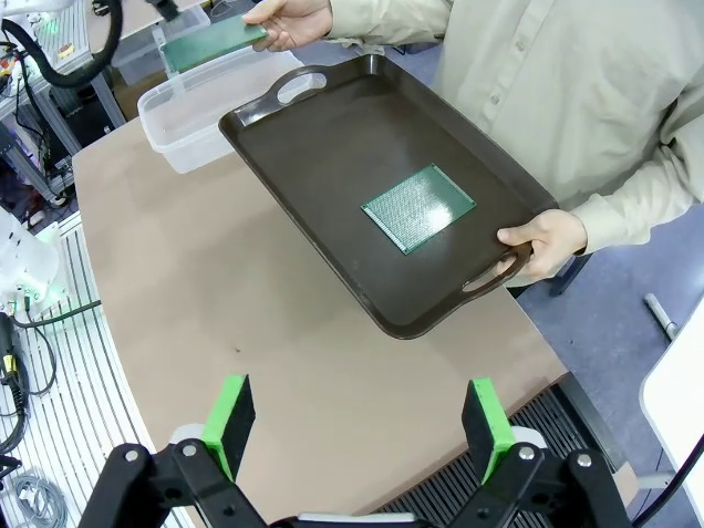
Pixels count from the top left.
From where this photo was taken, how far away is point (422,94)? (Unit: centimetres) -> Roughly 54.7 centimetres.
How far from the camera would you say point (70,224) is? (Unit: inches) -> That's 32.7 inches.
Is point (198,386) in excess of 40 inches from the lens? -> no
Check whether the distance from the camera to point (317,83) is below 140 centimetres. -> yes
